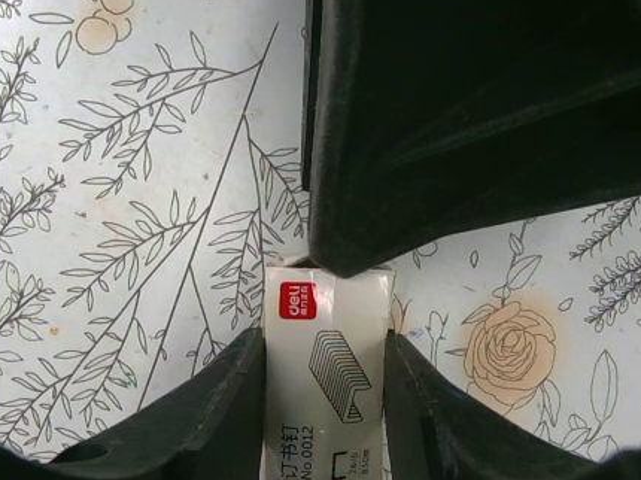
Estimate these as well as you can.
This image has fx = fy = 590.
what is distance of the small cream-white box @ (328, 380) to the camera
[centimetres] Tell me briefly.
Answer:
Maybe 13.3 cm.
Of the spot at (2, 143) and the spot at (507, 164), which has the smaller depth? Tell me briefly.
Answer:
The spot at (507, 164) is in front.
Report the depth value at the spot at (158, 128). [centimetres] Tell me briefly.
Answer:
That's 14.5 cm.
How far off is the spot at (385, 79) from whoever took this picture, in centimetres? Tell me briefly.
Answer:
It's roughly 8.7 cm from the lens.
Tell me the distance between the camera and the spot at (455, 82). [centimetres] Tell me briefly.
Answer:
Roughly 8.8 cm.
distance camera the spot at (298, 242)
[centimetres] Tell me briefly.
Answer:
Depth: 15.0 cm.
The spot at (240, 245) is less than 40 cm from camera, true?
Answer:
Yes.
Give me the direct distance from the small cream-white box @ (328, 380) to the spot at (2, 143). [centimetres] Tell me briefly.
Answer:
Just about 9.6 cm.
